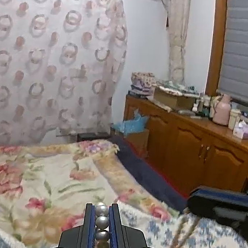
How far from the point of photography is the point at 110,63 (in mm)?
2192

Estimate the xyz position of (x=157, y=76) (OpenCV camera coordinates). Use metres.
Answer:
(0.389, -0.544, 2.522)

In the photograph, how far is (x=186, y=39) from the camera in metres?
2.166

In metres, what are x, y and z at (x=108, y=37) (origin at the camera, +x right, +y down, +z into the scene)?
(-0.140, -0.869, 2.105)

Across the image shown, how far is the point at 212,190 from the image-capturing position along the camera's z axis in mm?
150

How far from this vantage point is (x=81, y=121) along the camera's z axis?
2.233m

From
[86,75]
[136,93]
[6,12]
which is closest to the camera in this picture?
[6,12]

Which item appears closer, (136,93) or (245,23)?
(245,23)

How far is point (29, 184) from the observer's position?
38.39 inches

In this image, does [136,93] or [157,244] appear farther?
[136,93]

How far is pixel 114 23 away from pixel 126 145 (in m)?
1.272

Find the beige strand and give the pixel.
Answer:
(181, 236)

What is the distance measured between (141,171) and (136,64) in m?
1.459

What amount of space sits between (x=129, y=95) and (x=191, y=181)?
116.4cm

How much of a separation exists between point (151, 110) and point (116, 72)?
55.2 cm

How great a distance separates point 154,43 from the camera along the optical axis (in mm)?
2394

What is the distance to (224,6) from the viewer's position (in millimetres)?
1767

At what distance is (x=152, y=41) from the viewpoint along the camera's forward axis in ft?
7.809
